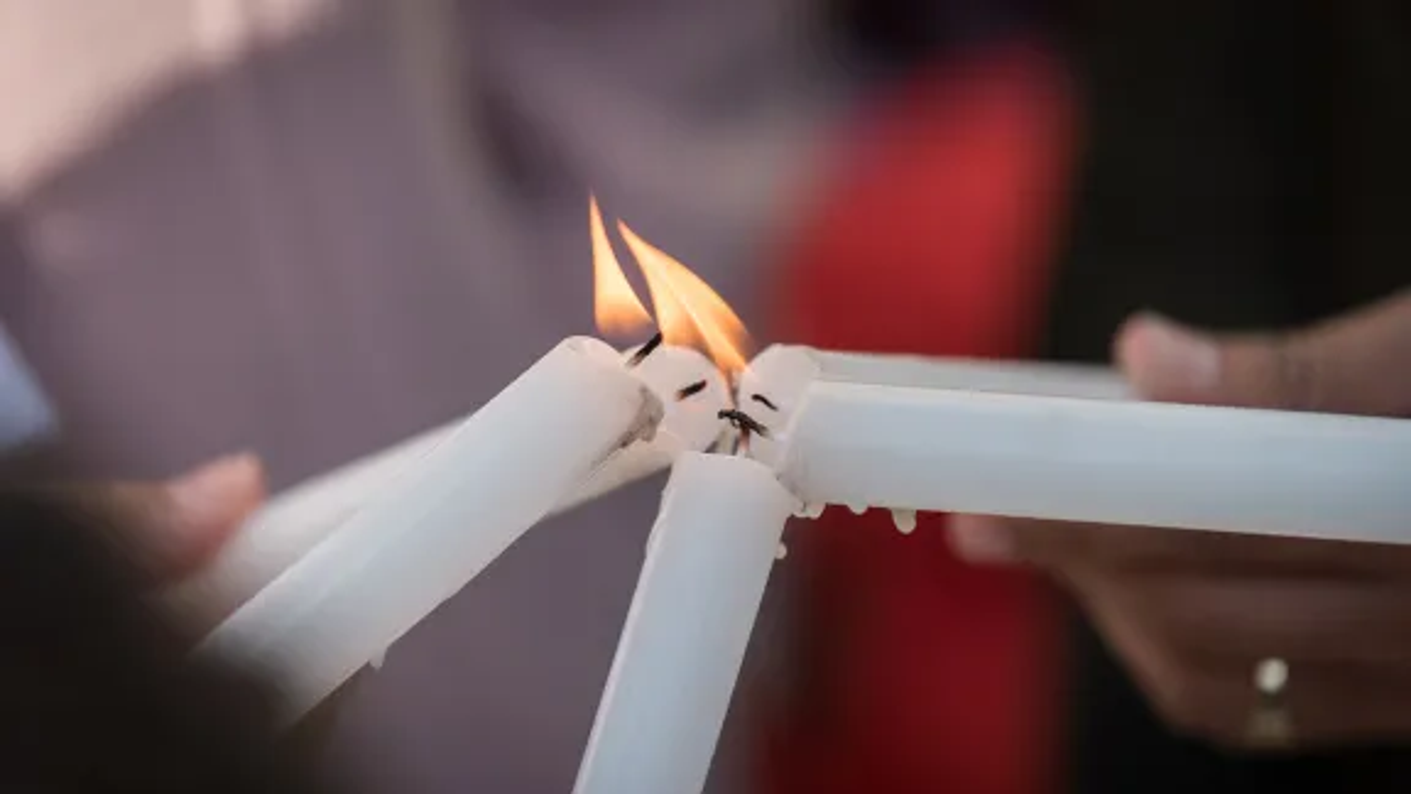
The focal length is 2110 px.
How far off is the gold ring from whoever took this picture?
405 millimeters
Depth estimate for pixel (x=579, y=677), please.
458 millimeters
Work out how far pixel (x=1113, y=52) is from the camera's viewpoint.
469 millimeters
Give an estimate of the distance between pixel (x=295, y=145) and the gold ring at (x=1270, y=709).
239 millimeters
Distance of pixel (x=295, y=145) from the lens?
467 millimeters
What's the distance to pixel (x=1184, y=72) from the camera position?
468 millimeters
